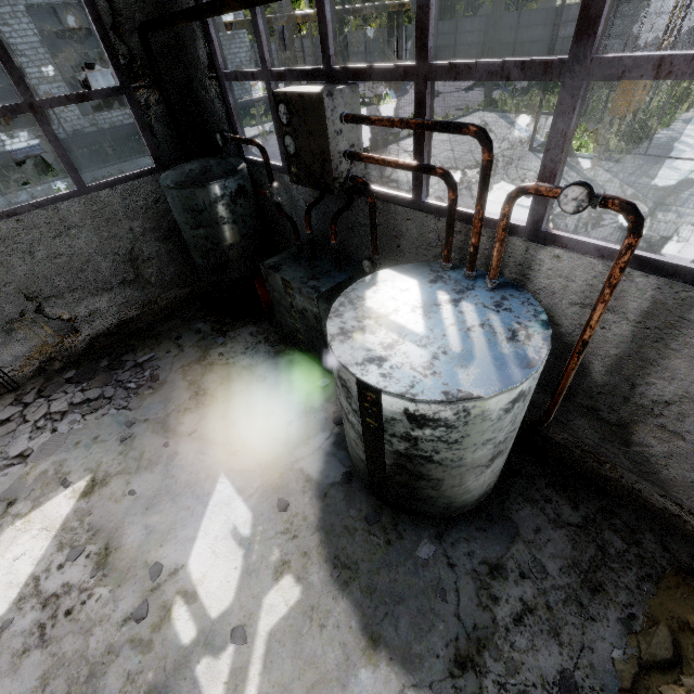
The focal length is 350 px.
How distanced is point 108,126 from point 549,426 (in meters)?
30.9

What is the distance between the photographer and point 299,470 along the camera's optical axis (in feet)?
15.0

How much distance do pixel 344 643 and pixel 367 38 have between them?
165 feet

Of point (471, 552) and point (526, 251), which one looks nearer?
point (526, 251)

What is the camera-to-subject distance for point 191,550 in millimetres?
3990

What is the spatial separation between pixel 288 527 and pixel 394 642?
1534 mm

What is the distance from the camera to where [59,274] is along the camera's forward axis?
6.03 meters

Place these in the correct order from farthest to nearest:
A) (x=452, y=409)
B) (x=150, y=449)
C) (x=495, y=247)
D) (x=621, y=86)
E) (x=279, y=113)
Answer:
(x=621, y=86) → (x=150, y=449) → (x=279, y=113) → (x=495, y=247) → (x=452, y=409)

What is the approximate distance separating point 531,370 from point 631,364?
1.21 m

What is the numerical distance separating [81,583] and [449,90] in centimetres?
3256

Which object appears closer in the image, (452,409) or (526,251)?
(452,409)

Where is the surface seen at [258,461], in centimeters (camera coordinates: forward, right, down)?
(474, -121, 156)

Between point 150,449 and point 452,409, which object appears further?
point 150,449

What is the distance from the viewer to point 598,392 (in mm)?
3461

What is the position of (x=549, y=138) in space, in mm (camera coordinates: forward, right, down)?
(2689, 1567, -1618)

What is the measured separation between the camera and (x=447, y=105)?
21703 millimetres

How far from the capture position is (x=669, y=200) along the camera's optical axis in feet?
30.6

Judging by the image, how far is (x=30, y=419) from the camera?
568 cm

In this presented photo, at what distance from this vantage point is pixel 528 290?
3.44 meters

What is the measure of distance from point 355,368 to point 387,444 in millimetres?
827

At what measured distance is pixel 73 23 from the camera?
990 inches

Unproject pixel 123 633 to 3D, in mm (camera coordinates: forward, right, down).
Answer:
(3480, -2246, 2877)

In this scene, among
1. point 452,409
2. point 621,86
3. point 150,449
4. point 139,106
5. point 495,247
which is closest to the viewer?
point 452,409
